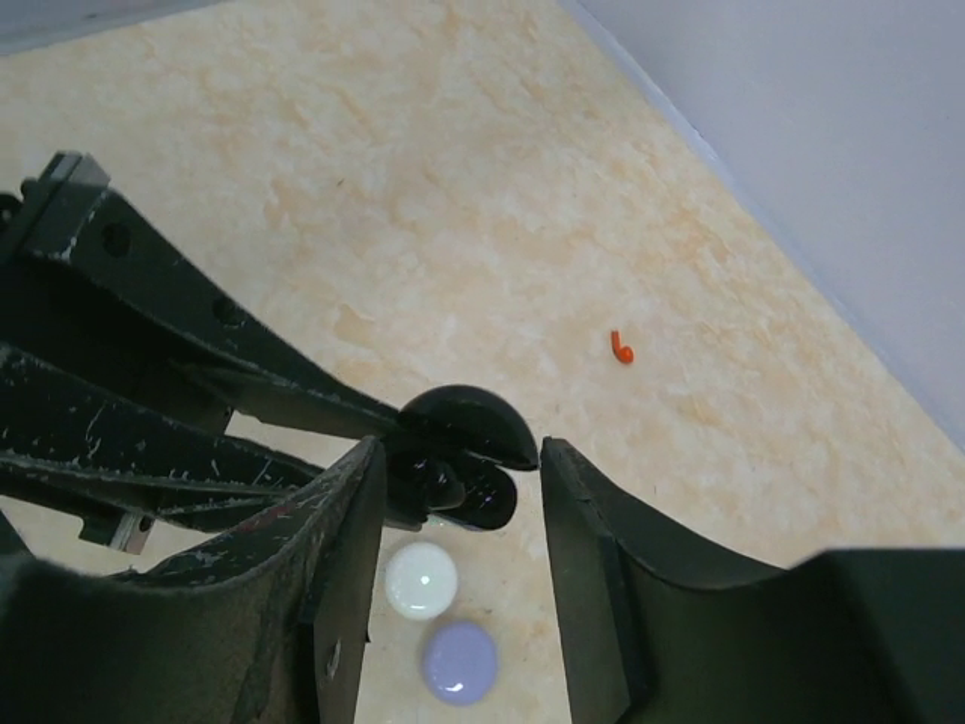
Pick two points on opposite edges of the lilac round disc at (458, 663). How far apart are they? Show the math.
Physical size ≈ 4.8 cm
Edges: (422, 663), (496, 663)
Size in the image = 496 - 422 = 74 px
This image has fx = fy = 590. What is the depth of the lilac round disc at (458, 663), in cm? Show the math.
Distance from the camera = focal length · physical size / size in the image = 590 · 4.8 / 74 = 38.3 cm
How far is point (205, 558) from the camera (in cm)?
7.4
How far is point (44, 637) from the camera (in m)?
0.033
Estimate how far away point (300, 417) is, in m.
0.188
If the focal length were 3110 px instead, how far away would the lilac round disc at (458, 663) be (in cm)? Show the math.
Distance from the camera = focal length · physical size / size in the image = 3110 · 4.8 / 74 = 201.7 cm
